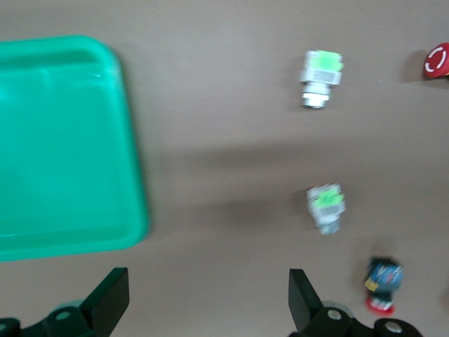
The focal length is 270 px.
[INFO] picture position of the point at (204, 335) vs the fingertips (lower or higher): lower
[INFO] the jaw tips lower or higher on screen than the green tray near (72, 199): lower
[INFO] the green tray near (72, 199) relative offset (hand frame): 8.1 inches to the left, 0.2 inches up and 8.4 inches forward
